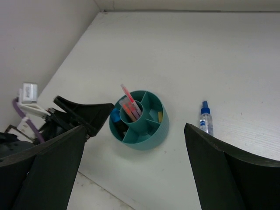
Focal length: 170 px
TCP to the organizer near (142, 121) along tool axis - 15.6 cm
